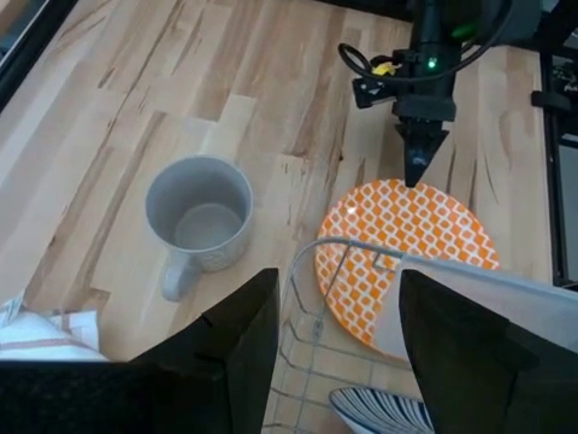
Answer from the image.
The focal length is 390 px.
Looking through the camera, the surface at (123, 183) is about 483mm away.
Of the surface at (306, 375) and the surface at (511, 245), the shallower in depth is the surface at (306, 375).
The surface at (299, 256) sits 454mm from the camera.
Seen from the camera, of the surface at (108, 338) and the surface at (574, 216) the further one is the surface at (574, 216).
The Euclidean distance from the surface at (108, 338) to the surface at (511, 245) measures 484mm.
From the viewpoint of this photo, the surface at (273, 258) is 456mm away.
